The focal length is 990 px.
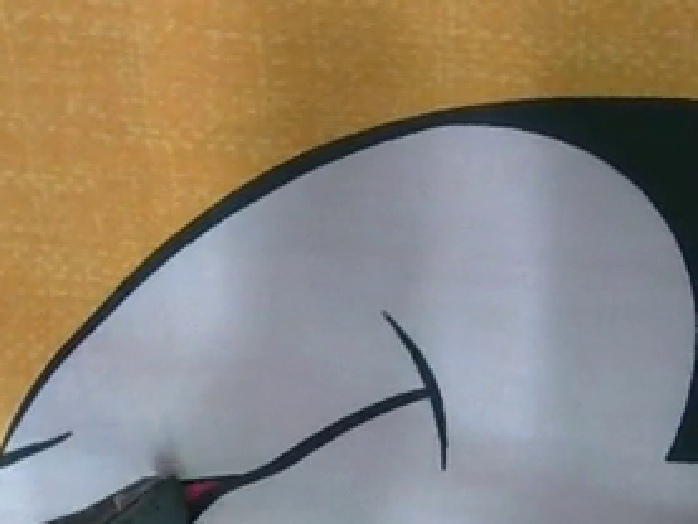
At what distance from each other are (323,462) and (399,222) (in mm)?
39

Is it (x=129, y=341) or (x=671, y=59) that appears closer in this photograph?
(x=671, y=59)

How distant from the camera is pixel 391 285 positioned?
0.134 m

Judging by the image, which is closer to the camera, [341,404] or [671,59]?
[671,59]

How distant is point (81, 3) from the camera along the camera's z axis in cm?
12.9

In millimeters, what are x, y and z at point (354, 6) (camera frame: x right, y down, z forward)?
(1, -31, 124)

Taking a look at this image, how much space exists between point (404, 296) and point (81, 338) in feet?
0.152

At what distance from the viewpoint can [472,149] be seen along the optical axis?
127 mm

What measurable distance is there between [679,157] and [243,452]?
7.4 centimetres

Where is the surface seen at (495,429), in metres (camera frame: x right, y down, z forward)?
(0.021, 0.024, 0.139)

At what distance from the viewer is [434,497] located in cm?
14.4

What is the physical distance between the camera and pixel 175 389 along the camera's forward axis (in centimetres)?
14.4

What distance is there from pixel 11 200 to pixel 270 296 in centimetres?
3.7

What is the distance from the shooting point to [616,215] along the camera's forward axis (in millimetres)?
127

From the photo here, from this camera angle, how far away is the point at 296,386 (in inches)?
5.57

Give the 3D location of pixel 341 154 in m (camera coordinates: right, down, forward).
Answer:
(-0.001, -0.013, 0.130)

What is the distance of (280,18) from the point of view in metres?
0.126

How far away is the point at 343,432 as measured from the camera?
0.143 meters

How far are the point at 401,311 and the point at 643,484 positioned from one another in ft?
0.146
